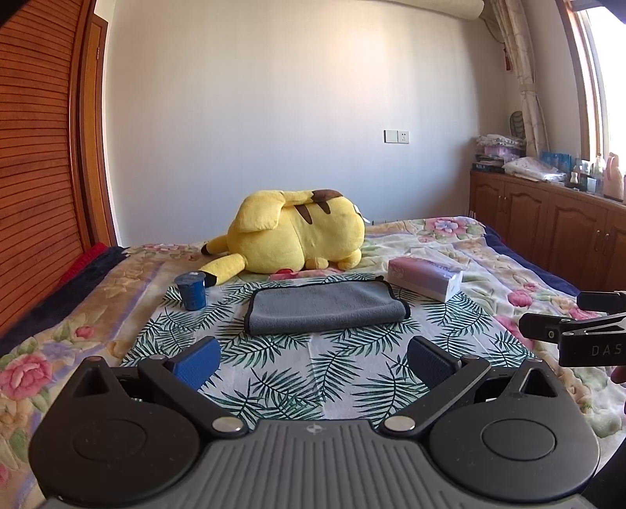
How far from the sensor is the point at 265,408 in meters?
0.331

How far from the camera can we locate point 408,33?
1.389m

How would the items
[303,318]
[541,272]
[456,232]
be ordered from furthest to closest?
1. [456,232]
2. [541,272]
3. [303,318]

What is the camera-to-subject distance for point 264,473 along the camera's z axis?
4.5cm

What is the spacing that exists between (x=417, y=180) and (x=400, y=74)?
2.397 feet

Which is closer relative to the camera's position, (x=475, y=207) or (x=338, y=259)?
(x=338, y=259)

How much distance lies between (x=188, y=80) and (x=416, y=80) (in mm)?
1454

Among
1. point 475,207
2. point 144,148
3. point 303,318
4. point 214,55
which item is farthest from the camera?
point 475,207

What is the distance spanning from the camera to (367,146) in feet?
5.524

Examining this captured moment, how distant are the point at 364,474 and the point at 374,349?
1.346 feet

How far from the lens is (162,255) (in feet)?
2.885

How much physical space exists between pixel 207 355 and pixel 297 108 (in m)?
1.761

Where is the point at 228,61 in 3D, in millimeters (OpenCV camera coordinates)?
(-537, -1285, 1381)

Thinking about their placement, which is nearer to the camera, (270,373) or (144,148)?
(270,373)

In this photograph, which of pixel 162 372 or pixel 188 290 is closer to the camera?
pixel 162 372

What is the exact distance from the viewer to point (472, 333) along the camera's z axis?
1.495 feet

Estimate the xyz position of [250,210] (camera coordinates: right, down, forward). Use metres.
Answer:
(-0.170, -0.157, 0.724)

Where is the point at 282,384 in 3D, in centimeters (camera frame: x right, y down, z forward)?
(-4.6, 15.3, 37.3)

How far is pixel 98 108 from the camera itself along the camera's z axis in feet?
4.113

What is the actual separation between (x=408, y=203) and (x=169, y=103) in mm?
1696

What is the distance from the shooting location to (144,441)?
4.8cm

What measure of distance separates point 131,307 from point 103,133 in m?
1.609

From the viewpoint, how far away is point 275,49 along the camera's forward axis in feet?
4.563
